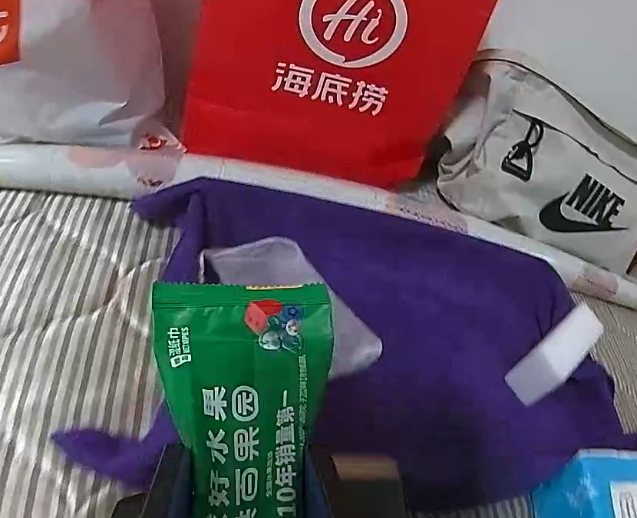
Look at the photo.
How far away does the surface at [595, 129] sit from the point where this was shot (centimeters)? Approx. 44.2 cm
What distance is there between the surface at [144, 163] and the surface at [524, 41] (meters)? Approx. 0.454 m
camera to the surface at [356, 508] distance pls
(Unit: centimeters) Approx. 8.5 cm
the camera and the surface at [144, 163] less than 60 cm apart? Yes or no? Yes
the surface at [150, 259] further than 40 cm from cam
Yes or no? No
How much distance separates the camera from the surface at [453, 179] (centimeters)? Approx. 48.4 cm
